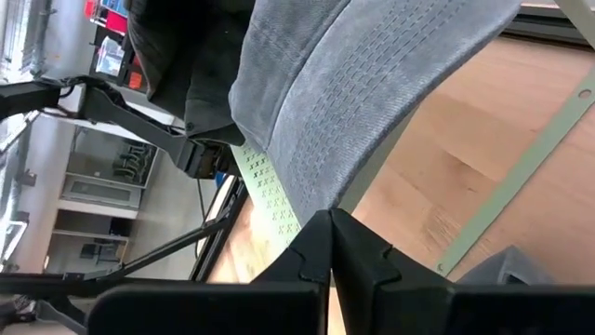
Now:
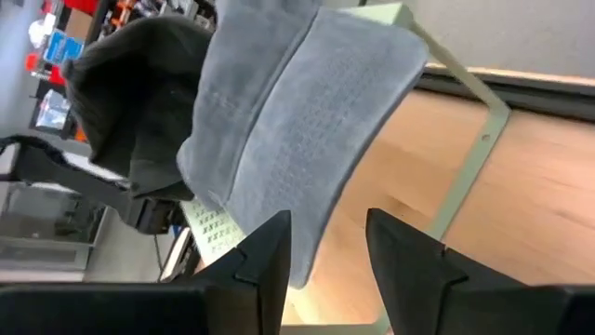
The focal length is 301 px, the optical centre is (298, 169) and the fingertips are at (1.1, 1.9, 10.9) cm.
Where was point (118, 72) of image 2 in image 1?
[176, 5]
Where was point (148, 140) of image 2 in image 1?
[202, 80]
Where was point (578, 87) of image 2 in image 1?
out of view
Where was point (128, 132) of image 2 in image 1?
[184, 71]
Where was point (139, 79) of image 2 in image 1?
[196, 15]
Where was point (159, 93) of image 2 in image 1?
[214, 32]
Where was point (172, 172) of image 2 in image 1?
[225, 114]
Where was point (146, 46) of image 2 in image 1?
out of view
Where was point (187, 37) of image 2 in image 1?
out of view
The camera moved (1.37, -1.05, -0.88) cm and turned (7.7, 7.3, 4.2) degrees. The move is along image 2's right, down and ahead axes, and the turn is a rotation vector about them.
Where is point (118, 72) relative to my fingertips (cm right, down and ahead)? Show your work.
Match in image 1: (176, 5)
Lens distortion: small
Without the rotation = (176, 5) rotated by (-7.7, -7.3, -4.2) degrees = (127, 56)
Shift in y = 56 - 72 = -16 px
Pixels from centre = 56 - 169 = -113 px
Depth = (focal length × move down - pixels from centre × move ahead) / shift = (301 × (-1.05) - (-113) × (-0.88)) / (-16) = (-316.05 - 99.44) / (-16) = -415.49 / (-16) = 26.0 cm
Right of the camera ≈ -15.8 cm
Down from the camera ≈ -8.4 cm
Offset = (right, down, depth) - fingertips = (-15.8, -8.4, 26.0) - (1.1, 1.9, 10.9) = (-16.9, -10.3, 15.1) cm
If I closed now, would that point be between the fingertips? no
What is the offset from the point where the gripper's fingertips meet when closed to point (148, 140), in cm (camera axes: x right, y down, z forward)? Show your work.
Match in image 1: (202, 80)
Lens distortion: small
Without the rotation = (202, 80) rotated by (-7.7, -7.3, -4.2) degrees = (156, 128)
Shift in y = 128 - 140 = -12 px
Pixels from centre = 128 - 169 = -41 px
Depth = (focal length × move down - pixels from centre × move ahead) / shift = (301 × (-1.05) - (-41) × (-0.88)) / (-12) = (-316.05 - 36.08) / (-12) = -352.13 / (-12) = 29.3 cm
Right of the camera = (x - centre x) × depth / focal length = (148 - 298) × 29.3 / 301 = -14.6 cm
Down from the camera = (y - centre y) × depth / focal length = (140 - 169) × 29.3 / 301 = -2.8 cm
Offset = (right, down, depth) - fingertips = (-14.6, -2.8, 29.3) - (1.1, 1.9, 10.9) = (-15.7, -4.7, 18.4) cm
If I closed now, would that point be between the fingertips? no
